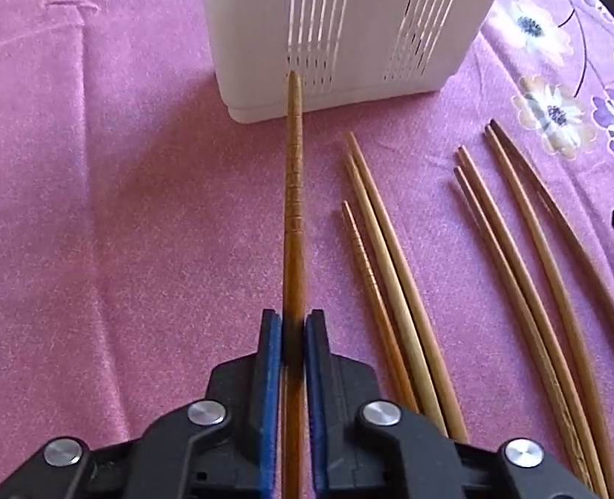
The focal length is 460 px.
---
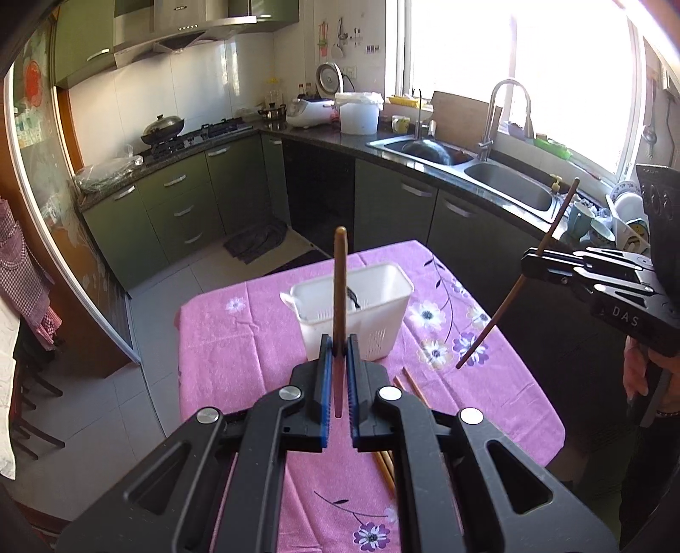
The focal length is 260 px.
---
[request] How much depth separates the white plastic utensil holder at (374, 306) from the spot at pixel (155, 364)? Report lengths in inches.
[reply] 32.5 in
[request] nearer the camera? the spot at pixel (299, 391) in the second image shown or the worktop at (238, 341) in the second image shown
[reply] The spot at pixel (299, 391) in the second image shown
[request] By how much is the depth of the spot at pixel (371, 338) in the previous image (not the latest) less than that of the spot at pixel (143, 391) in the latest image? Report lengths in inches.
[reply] 31.0 in
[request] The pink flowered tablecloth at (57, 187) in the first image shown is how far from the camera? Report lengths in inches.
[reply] 8.5 in
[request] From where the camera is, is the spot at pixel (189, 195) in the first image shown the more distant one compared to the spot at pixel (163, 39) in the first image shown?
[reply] No
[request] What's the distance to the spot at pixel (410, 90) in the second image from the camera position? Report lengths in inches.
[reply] 49.7 in
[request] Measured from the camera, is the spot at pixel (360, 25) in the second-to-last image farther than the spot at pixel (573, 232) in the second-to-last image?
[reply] No
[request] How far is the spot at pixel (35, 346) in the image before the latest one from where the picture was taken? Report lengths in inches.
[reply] 7.5 in
